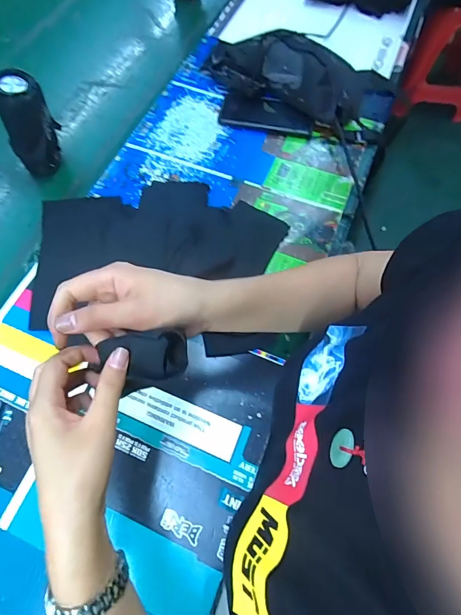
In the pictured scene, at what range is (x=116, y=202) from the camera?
54.6 cm

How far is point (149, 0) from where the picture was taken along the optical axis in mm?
779

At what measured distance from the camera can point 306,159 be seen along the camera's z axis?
616mm

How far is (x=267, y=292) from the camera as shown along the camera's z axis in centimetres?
35.8

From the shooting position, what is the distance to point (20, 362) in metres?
0.439

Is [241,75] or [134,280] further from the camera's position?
[241,75]

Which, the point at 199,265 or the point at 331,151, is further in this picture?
the point at 331,151

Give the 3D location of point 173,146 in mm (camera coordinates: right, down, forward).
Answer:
(-99, -269, 613)

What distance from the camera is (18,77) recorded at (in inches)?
18.24

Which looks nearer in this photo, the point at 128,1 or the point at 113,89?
the point at 113,89

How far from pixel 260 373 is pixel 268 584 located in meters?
0.253

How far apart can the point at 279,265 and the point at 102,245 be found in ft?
0.826

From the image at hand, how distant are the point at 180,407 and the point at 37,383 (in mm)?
192

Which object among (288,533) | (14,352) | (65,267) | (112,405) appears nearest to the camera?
(288,533)

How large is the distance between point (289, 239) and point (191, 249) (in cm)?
15.1

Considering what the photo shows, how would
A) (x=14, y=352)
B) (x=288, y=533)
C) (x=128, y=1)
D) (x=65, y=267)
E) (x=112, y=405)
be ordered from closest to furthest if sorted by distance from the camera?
(x=288, y=533)
(x=112, y=405)
(x=14, y=352)
(x=65, y=267)
(x=128, y=1)

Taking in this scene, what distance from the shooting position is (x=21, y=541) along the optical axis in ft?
1.207

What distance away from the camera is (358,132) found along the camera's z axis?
0.634 m

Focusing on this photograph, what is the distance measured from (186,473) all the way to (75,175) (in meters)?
0.489

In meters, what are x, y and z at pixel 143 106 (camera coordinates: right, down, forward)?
(-0.156, -0.356, 0.644)

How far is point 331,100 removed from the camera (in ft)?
2.016

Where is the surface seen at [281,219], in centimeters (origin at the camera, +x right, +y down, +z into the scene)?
(7.1, -13.1, 56.1)

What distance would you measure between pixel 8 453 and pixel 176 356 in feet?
0.846
